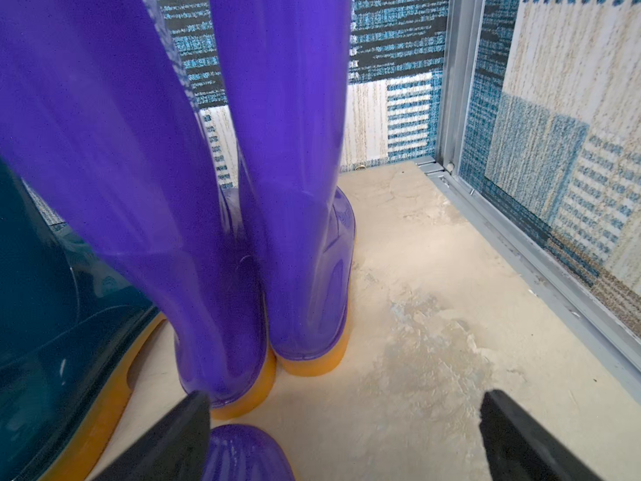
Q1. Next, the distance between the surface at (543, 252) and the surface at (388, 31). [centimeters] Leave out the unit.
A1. 33.2

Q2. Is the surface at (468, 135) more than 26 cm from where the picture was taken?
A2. yes

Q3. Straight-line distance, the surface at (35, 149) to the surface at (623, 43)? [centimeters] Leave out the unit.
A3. 36.0

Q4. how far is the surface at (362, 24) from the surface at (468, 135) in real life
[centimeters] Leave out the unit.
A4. 21.5

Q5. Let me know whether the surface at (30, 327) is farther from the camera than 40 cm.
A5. no

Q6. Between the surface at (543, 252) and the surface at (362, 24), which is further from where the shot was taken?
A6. surface at (362, 24)

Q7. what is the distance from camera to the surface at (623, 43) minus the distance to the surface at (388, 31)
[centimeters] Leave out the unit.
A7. -18.2

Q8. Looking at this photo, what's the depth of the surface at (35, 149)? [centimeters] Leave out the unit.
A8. 8.2

